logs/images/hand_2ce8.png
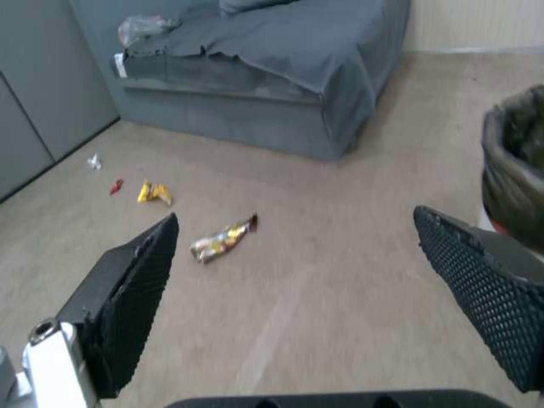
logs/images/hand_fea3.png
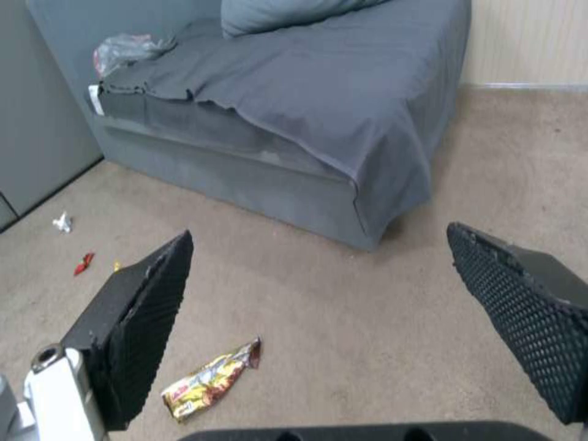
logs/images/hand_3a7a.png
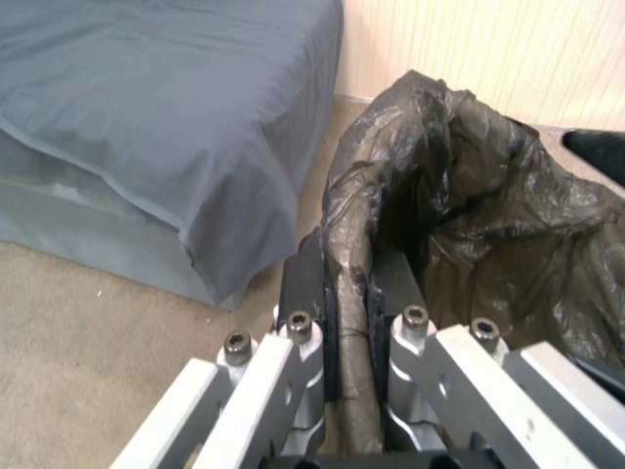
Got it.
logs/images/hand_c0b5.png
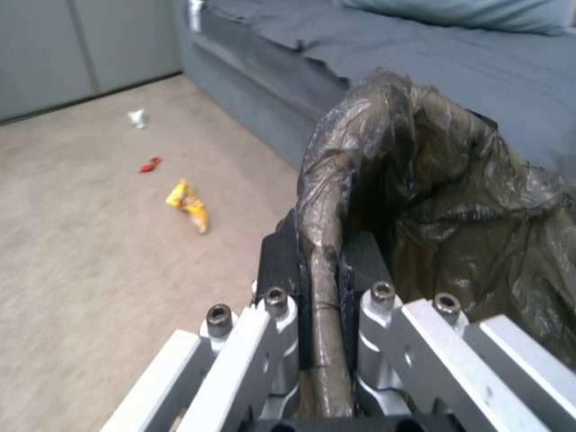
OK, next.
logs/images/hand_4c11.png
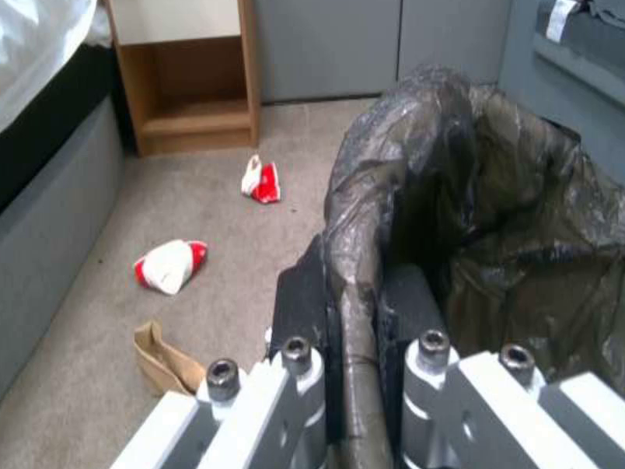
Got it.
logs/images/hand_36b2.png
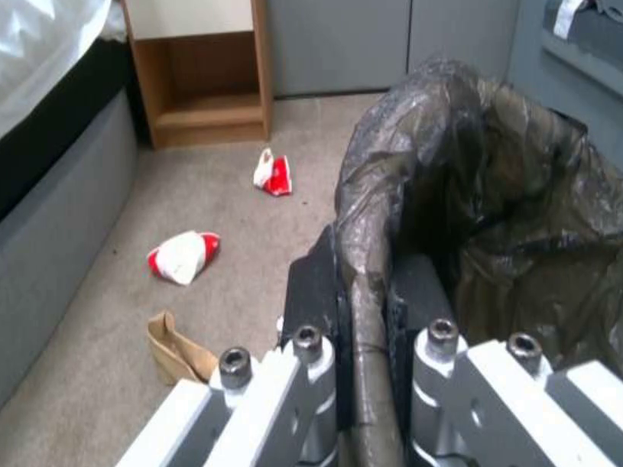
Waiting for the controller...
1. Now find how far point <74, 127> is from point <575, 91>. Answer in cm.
137.2 cm.
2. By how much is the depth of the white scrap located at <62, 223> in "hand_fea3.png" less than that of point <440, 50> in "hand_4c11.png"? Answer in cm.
33.1 cm.
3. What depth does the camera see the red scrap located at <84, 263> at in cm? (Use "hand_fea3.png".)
99.2 cm.
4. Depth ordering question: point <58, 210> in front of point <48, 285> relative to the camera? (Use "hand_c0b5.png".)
No.
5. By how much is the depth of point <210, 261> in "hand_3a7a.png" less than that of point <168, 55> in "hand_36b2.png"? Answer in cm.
96.7 cm.
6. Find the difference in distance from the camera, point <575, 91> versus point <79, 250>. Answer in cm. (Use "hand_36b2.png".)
23.7 cm.
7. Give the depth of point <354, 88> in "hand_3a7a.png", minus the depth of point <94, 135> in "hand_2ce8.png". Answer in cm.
-47.5 cm.
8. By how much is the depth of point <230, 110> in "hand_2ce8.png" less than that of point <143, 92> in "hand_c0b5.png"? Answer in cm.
25.7 cm.
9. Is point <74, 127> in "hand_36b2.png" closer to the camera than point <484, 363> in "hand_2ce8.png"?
No.
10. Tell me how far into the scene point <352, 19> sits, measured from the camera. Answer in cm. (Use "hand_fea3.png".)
96.6 cm.
